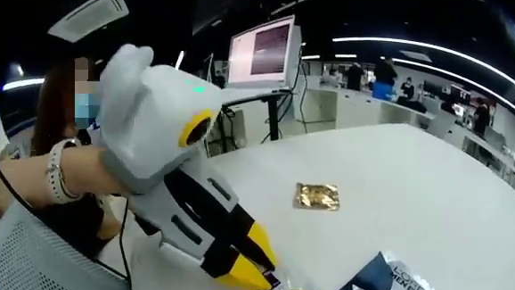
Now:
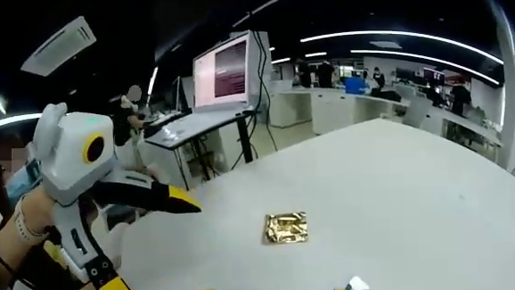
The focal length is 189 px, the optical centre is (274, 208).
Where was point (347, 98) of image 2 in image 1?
[373, 102]
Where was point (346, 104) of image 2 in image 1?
[371, 108]
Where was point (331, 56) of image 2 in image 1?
[360, 60]
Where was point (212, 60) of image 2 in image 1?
[252, 39]
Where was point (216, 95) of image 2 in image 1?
[253, 72]
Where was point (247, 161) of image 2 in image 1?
[274, 140]
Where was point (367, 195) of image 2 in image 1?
[393, 183]
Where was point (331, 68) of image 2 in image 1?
[360, 71]
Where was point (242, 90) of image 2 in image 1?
[281, 70]
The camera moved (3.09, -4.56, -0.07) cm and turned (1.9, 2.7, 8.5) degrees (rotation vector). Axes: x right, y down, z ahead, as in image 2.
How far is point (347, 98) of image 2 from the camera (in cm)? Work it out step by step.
Match in image 1: (373, 102)
Lens distortion: too large to triangulate
Estimated depth ≈ 200.2 cm
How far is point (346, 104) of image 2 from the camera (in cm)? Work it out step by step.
Match in image 1: (371, 108)
Lens distortion: too large to triangulate
Estimated depth ≈ 207.3 cm
